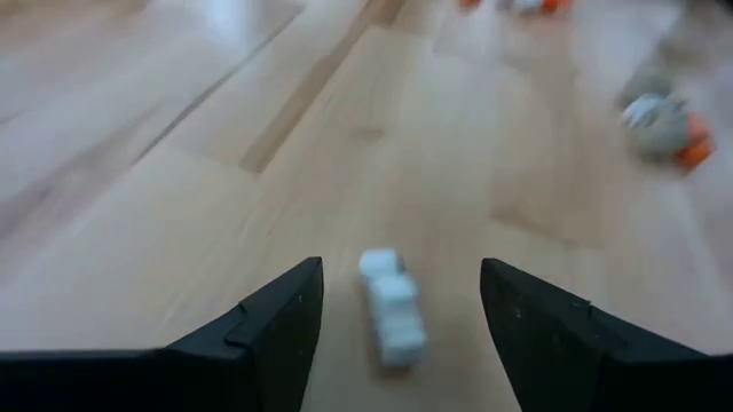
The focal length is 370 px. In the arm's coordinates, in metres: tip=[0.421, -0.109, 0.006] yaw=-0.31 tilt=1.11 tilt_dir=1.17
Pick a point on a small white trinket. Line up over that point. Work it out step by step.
Small white trinket: pixel (389, 307)
Spot straight below the gripper: (404, 274)
Offset right in the image ≈ -0.006 m
Offset up in the image ≈ -0.011 m
Image right, in the arm's axes = (cos(yaw), sin(yaw)) = (cos(-0.31), sin(-0.31)) = (0.952, -0.305)
Image up, in the arm's axes = (-sin(yaw), cos(yaw)) = (0.305, 0.952)
Move = offset right × image right + offset up × image up = -0.006 × (0.952, -0.305) + (-0.011) × (0.305, 0.952) = (-0.009, -0.009) m
New position = tip + move = (0.421, -0.109) + (-0.009, -0.009) = (0.412, -0.118) m
Distance to move = √((-0.009)² + (-0.009)²) = 0.013 m
Already lined up (within 0.02 m)? 0.013 < 0.02, so yes
